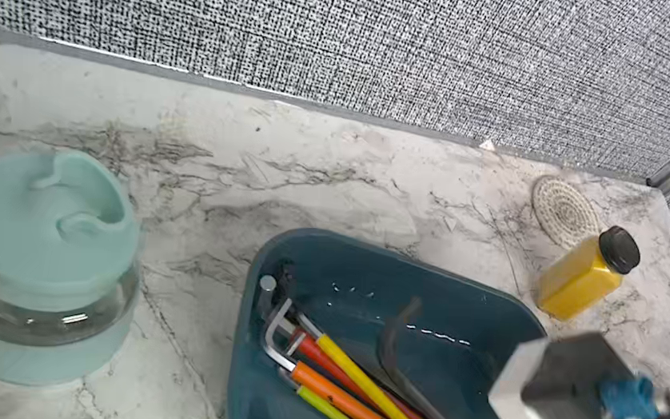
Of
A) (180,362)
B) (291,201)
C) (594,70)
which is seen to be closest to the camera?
(180,362)

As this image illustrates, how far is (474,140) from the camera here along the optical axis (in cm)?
63.2

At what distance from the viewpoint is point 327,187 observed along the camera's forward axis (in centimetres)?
48.4

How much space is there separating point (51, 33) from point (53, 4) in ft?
0.07

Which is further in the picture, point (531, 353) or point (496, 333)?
point (496, 333)

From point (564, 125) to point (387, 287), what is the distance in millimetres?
395

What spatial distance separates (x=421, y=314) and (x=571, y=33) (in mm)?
340

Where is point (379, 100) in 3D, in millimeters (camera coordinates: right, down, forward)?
(52, -101, 578)

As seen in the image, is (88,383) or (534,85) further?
(534,85)

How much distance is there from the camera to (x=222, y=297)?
15.38 inches

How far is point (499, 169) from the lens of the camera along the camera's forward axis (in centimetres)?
60.9

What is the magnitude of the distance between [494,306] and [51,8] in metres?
0.38

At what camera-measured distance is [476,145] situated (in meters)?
0.62

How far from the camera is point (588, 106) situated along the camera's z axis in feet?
2.12

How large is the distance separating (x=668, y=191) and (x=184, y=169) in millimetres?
725

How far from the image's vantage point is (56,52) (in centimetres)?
46.7

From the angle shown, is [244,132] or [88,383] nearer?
[88,383]

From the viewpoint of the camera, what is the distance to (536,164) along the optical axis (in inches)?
25.21

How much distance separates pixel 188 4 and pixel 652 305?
0.57 metres

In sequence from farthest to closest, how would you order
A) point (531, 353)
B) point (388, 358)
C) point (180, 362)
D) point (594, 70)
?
point (594, 70)
point (388, 358)
point (180, 362)
point (531, 353)

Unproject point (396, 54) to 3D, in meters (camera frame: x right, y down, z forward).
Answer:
(0.066, -0.136, 0.546)

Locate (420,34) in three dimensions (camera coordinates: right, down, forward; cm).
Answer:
(8.6, -15.1, 53.4)

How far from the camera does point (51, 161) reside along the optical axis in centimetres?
27.8
